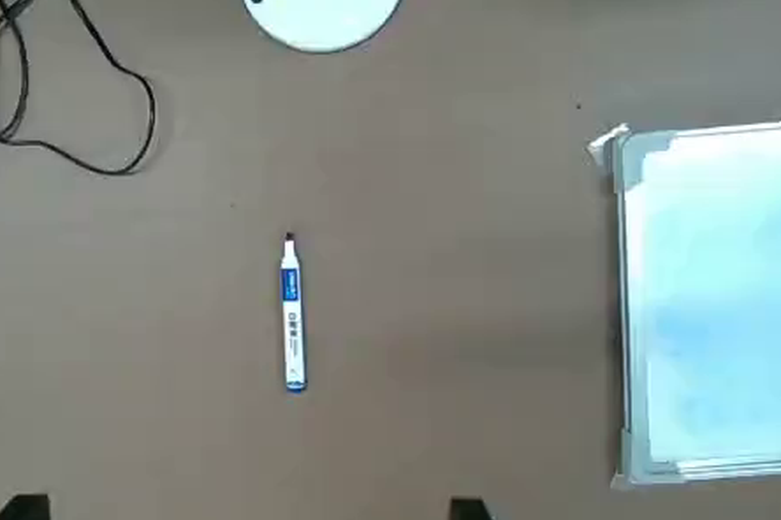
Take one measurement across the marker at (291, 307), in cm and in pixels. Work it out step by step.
Real size ≈ 13.6 cm
Endpoints: (288, 234), (296, 392)
Size in the image = √((296 − 288)² + (392 − 234)²) = 158 px
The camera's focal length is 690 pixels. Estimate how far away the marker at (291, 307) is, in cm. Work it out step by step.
Depth = focal length × real size ÷ size in the image = 690 × 13.6 ÷ 158 = 59.4 cm
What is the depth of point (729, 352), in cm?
56.4
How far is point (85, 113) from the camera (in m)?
0.58
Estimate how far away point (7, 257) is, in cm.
60.1
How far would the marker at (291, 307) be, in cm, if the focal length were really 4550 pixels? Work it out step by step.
Depth = focal length × real size ÷ size in the image = 4550 × 13.6 ÷ 158 = 391.6 cm
